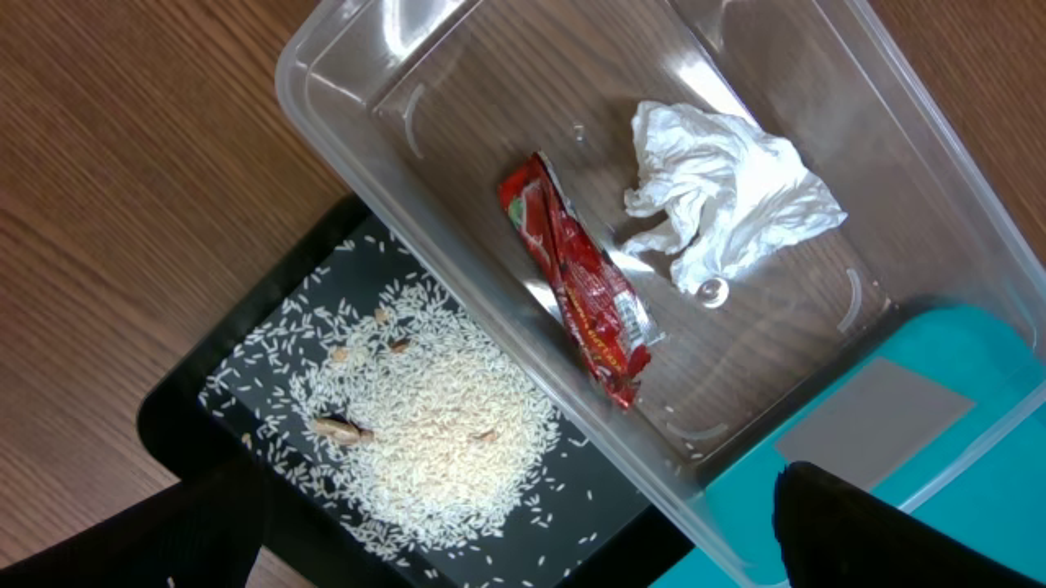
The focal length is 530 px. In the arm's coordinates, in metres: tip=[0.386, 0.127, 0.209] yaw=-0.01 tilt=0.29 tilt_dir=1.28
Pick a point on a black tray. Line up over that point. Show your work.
Black tray: pixel (193, 435)
Spot straight below the gripper: (499, 322)
Error right in the picture ≈ -0.169 m
Error up in the picture ≈ -0.084 m
Picture right, in the arm's axes = (cos(yaw), sin(yaw)) = (cos(-0.01), sin(-0.01)) = (1.000, -0.010)
Picture up, in the arm's axes = (-sin(yaw), cos(yaw)) = (0.010, 1.000)
Move = error right * picture right + error up * picture up = -0.169 * (1.000, -0.010) + (-0.084) * (0.010, 1.000) = (-0.170, -0.082) m
Goal = tip + move = (0.386, 0.127) + (-0.170, -0.082) = (0.216, 0.045) m
Distance to move = sqrt((-0.170)^2 + (-0.082)^2) = 0.189 m
Already lined up (within 0.02 m)? 0.189 >= 0.02, so no
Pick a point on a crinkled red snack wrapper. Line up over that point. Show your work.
Crinkled red snack wrapper: pixel (608, 324)
Spot straight below the gripper: (499, 322)
Error right in the picture ≈ 0.062 m
Error up in the picture ≈ -0.016 m
Picture right, in the arm's axes = (cos(yaw), sin(yaw)) = (cos(-0.01), sin(-0.01)) = (1.000, -0.010)
Picture up, in the arm's axes = (-sin(yaw), cos(yaw)) = (0.010, 1.000)
Move = error right * picture right + error up * picture up = 0.062 * (1.000, -0.010) + (-0.016) * (0.010, 1.000) = (0.062, -0.017) m
Goal = tip + move = (0.386, 0.127) + (0.062, -0.017) = (0.448, 0.110) m
Distance to move = sqrt(0.062^2 + (-0.017)^2) = 0.064 m
Already lined up (within 0.02 m)? 0.064 >= 0.02, so no
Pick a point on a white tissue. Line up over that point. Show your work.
White tissue: pixel (736, 188)
Spot straight below the gripper: (499, 322)
Error right in the picture ≈ 0.111 m
Error up in the picture ≈ 0.056 m
Picture right, in the arm's axes = (cos(yaw), sin(yaw)) = (cos(-0.01), sin(-0.01)) = (1.000, -0.010)
Picture up, in the arm's axes = (-sin(yaw), cos(yaw)) = (0.010, 1.000)
Move = error right * picture right + error up * picture up = 0.111 * (1.000, -0.010) + 0.056 * (0.010, 1.000) = (0.112, 0.055) m
Goal = tip + move = (0.386, 0.127) + (0.112, 0.055) = (0.498, 0.182) m
Distance to move = sqrt(0.112^2 + 0.055^2) = 0.125 m
Already lined up (within 0.02 m)? 0.125 >= 0.02, so no
